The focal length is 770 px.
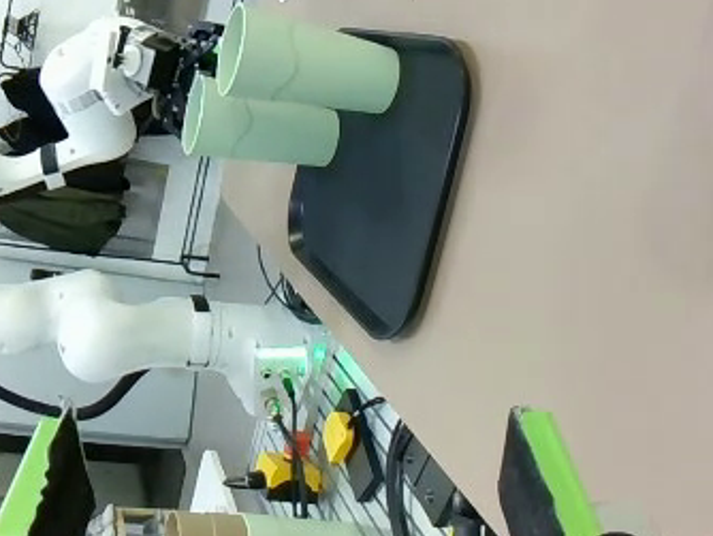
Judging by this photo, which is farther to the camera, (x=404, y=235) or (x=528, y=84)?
(x=404, y=235)

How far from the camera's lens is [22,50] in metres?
3.883

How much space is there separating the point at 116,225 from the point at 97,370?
330.1 centimetres

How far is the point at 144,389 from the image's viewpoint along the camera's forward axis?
469.6 cm

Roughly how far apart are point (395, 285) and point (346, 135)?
0.214 metres

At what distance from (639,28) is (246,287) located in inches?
143.26

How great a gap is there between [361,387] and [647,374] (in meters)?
0.660

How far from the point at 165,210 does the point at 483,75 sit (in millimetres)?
4128

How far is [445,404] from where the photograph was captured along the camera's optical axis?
58.1cm

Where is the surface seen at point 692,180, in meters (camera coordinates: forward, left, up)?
(0.384, -0.179, 0.044)

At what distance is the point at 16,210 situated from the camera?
3.974 m

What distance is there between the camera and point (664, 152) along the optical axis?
15.92 inches

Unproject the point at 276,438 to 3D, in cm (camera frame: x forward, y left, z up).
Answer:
(118.6, 12.1, -26.8)

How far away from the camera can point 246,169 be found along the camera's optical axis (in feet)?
3.848

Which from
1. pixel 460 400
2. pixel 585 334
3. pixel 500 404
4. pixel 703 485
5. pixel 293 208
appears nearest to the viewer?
pixel 703 485

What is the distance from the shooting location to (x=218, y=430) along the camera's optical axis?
4248mm

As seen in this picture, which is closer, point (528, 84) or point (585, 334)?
point (585, 334)

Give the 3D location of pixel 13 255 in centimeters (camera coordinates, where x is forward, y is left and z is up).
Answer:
(422.5, 199.8, 5.6)

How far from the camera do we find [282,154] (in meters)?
0.821

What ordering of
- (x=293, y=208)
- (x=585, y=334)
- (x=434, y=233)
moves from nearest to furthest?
(x=585, y=334)
(x=434, y=233)
(x=293, y=208)

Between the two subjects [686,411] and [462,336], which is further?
[462,336]

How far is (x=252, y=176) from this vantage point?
44.75 inches

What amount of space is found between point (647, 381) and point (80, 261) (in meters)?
4.378
